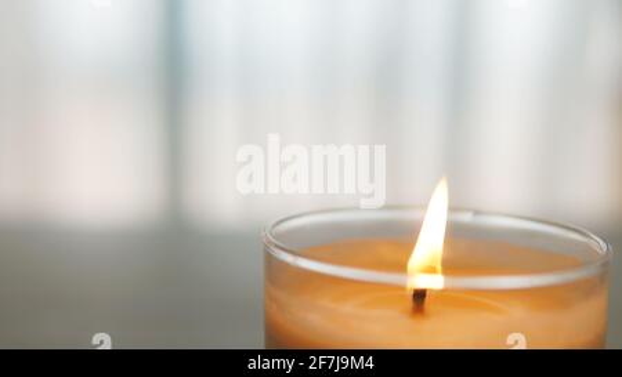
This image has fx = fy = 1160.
the glass candle jar z distance from camera = 25.6 centimeters
the glass rim at pixel (449, 281) ↔ the glass candle jar at pixel (470, 304) distance = 2.1 centimeters
real distance the point at (378, 316) to the point at (532, 252) = 6.2 centimeters
distance camera to the glass rim = 23.7 centimeters
